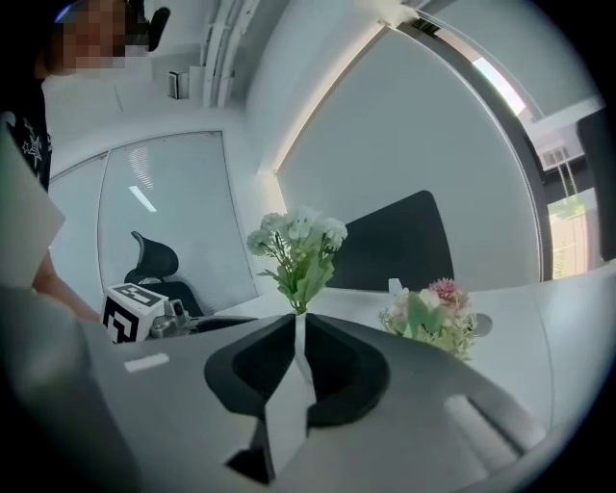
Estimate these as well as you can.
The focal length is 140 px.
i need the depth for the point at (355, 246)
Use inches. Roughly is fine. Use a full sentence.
From the lens, the point at (355, 246) is about 18 inches away.
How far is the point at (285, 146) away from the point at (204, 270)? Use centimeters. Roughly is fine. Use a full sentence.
The estimated distance from the point at (204, 270) to the point at (285, 146) is 106 centimeters.
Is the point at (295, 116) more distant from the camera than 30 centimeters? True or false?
true
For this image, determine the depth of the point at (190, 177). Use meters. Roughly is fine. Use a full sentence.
The range from the camera to the point at (190, 177) is 0.92 meters.
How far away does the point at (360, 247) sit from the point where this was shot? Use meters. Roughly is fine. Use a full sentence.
The estimated depth of the point at (360, 247) from the camera is 0.44 meters.
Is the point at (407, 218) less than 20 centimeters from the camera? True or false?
false
